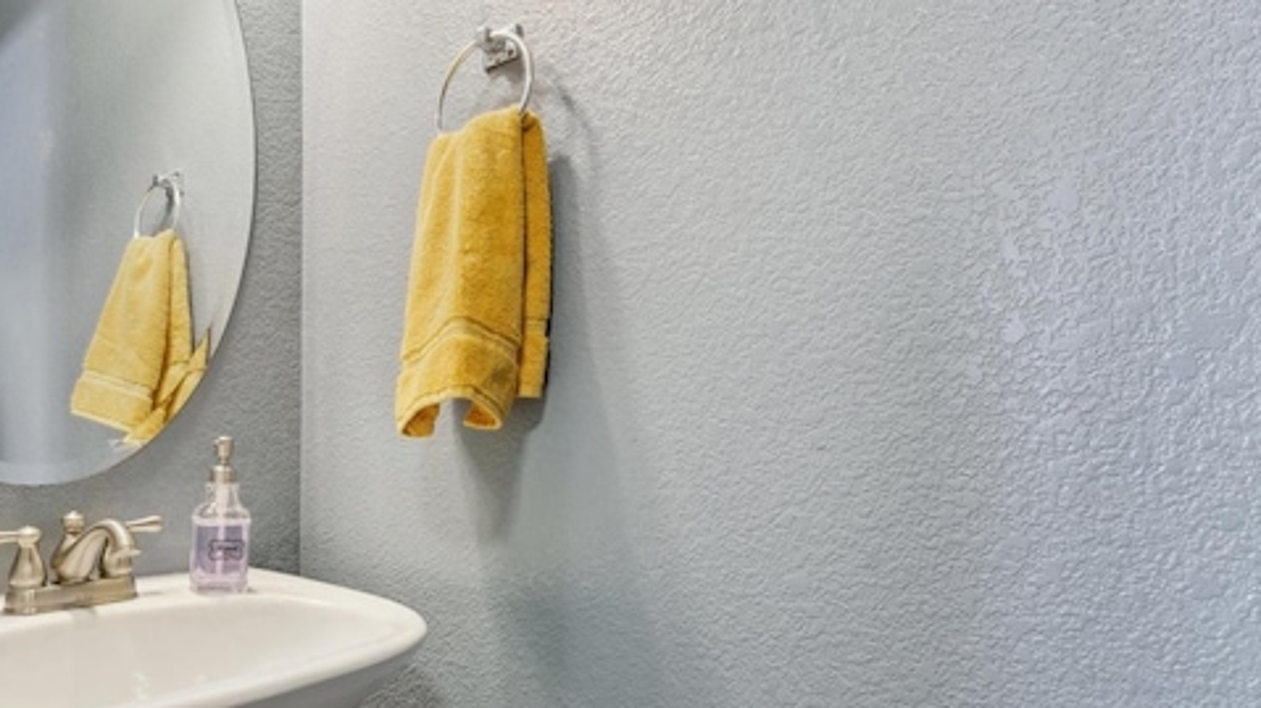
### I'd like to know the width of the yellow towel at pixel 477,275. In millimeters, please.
My estimate is 151 mm.

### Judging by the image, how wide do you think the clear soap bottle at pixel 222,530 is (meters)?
It measures about 0.064 m.

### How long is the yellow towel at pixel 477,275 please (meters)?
That's around 0.344 m.

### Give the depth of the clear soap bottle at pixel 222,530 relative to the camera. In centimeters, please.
Its depth is about 123.1 cm.

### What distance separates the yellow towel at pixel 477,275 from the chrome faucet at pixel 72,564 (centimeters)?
Somewhere around 53.1 cm.

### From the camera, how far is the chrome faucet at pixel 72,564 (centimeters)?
Approximately 114.1 cm.

